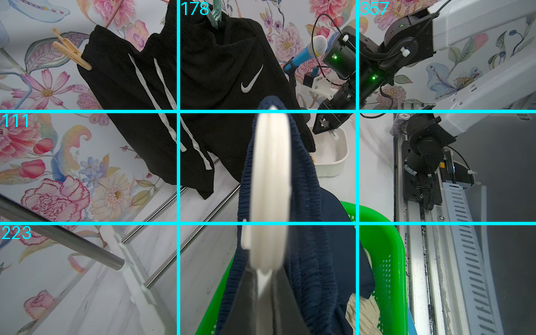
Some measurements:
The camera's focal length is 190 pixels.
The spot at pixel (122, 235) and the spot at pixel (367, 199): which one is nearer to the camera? I'd say the spot at pixel (367, 199).
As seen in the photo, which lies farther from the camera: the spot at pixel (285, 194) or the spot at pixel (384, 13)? The spot at pixel (384, 13), it's more distant.
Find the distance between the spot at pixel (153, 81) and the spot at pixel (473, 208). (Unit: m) About 0.709 m.
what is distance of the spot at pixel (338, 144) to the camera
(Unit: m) About 0.588 m.
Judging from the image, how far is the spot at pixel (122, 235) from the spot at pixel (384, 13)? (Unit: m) Looks like 0.982 m.
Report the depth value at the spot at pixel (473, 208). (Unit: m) Estimated at 0.401 m.
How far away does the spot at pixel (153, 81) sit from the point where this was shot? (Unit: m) Maybe 0.372 m.
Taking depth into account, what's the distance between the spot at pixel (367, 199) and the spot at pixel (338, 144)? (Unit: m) That's roughly 0.184 m.
